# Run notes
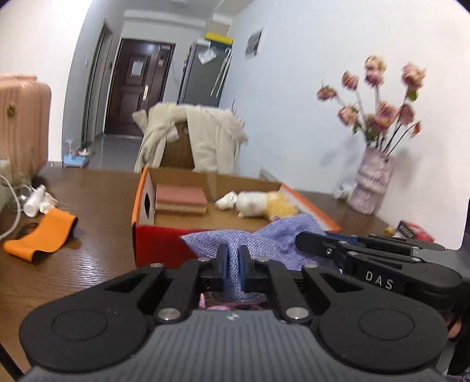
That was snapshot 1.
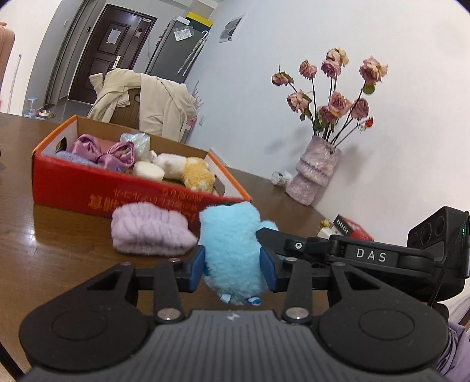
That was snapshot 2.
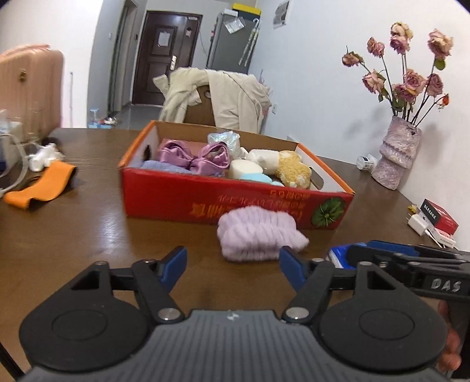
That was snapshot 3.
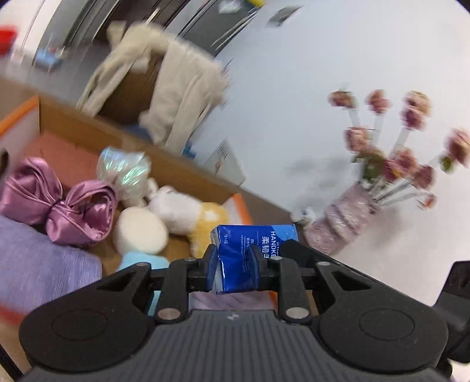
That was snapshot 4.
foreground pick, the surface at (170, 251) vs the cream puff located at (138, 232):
the cream puff located at (138, 232)
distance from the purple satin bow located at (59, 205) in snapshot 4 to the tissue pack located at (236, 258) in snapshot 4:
158 millimeters
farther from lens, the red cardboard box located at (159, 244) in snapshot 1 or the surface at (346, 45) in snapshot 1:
the surface at (346, 45) in snapshot 1
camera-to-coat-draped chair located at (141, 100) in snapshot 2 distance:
928 millimeters
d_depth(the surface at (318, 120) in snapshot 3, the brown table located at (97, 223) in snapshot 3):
954 millimeters
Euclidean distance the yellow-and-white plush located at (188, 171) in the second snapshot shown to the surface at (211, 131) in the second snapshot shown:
1318 millimeters
